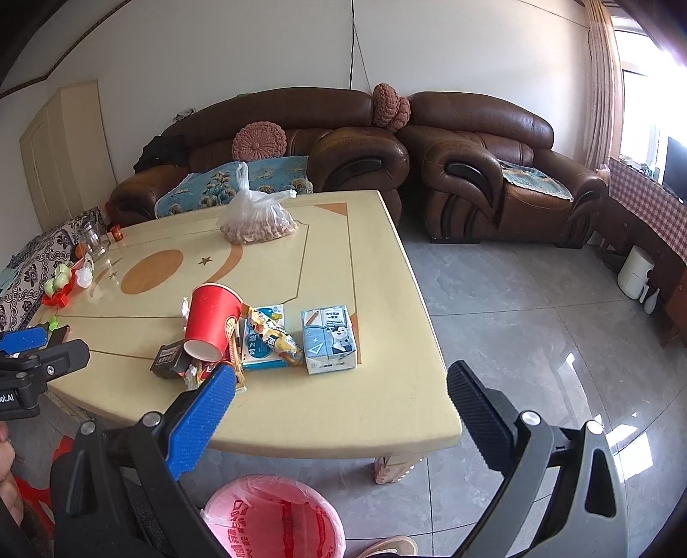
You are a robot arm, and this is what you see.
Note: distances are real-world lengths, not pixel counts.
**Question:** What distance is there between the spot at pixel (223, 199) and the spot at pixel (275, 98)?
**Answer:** Straight line: 889 mm.

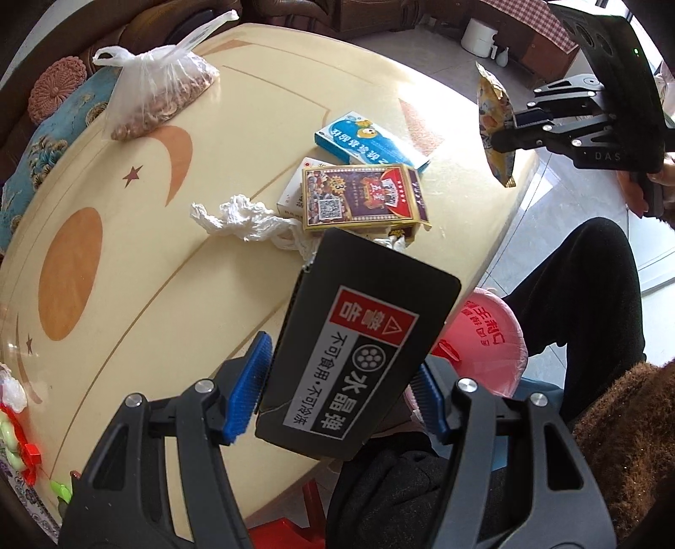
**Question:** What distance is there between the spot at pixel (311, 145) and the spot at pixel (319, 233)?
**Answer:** Straight line: 130 mm.

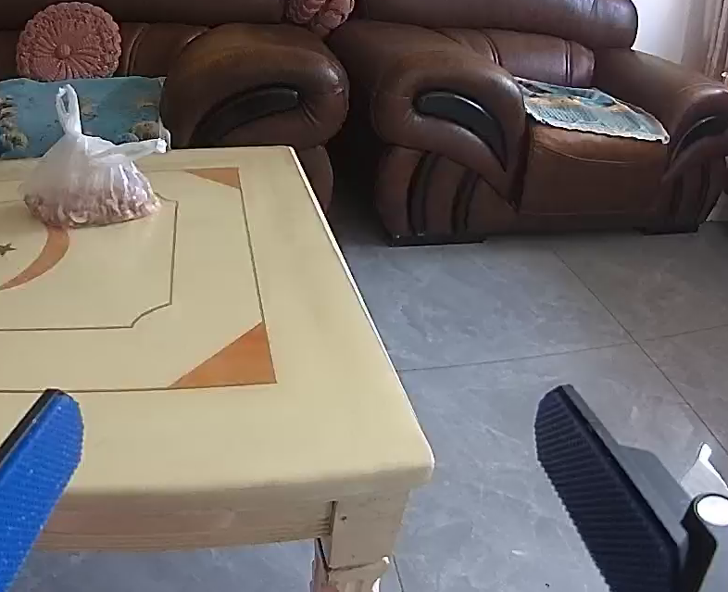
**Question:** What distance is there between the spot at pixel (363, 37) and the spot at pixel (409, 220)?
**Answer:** Straight line: 620 mm.

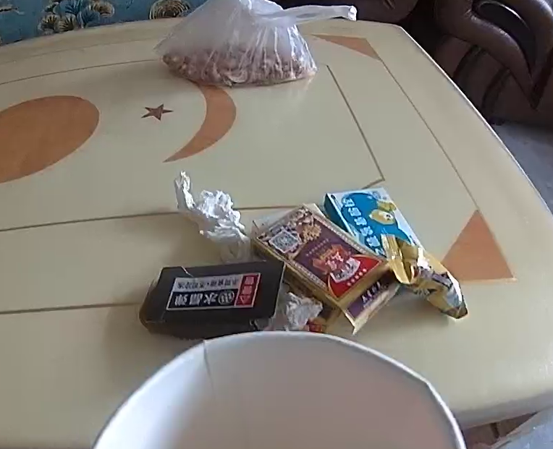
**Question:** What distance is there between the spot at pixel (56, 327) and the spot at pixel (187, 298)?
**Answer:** Straight line: 115 mm.

